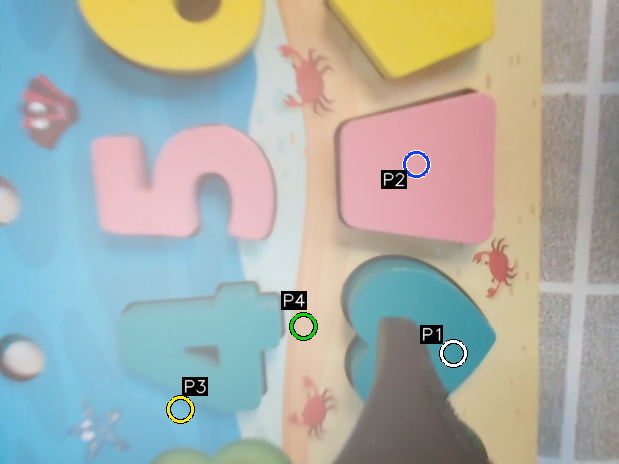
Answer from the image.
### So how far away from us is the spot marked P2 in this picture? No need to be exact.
around 0.13 m

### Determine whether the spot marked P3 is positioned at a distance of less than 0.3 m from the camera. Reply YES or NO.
YES

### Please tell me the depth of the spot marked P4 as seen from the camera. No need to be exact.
around 0.14 m

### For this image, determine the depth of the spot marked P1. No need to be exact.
around 0.14 m

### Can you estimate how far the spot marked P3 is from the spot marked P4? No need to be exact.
around 0.04 m

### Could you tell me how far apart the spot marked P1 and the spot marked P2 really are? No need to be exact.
around 0.05 m

